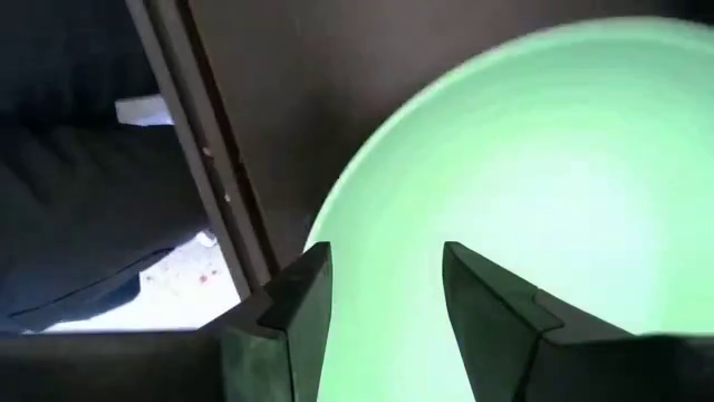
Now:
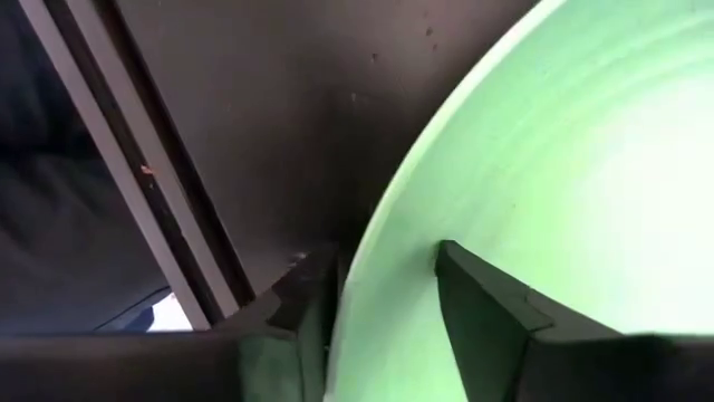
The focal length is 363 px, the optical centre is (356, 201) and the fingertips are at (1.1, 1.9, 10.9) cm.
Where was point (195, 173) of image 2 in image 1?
[241, 161]
